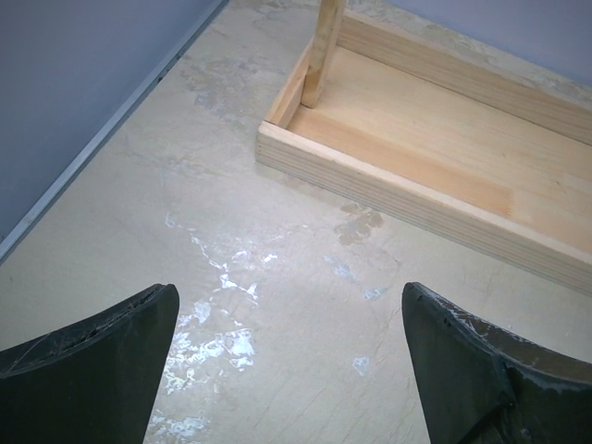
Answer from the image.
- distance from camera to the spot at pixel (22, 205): 41.7cm
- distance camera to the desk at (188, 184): 42.4cm
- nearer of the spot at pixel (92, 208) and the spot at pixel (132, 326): the spot at pixel (132, 326)
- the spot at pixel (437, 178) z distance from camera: 46.1cm
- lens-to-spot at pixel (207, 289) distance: 37.6cm
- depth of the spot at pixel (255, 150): 43.1cm
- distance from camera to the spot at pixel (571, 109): 49.2cm
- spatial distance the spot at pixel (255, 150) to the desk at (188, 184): 8.0cm
